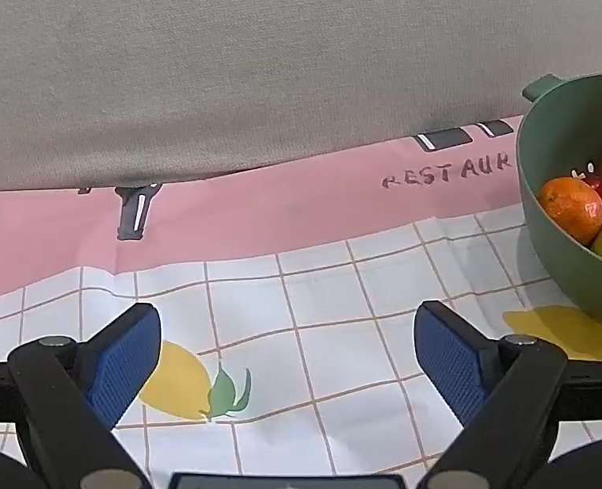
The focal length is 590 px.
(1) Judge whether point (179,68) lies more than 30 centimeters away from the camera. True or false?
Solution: True
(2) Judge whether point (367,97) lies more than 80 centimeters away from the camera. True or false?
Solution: False
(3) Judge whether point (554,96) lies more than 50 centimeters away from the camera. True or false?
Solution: False
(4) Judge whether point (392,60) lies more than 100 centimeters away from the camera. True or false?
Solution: False
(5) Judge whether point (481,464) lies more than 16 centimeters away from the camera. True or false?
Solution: False
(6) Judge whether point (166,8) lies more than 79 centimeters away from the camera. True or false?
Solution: False
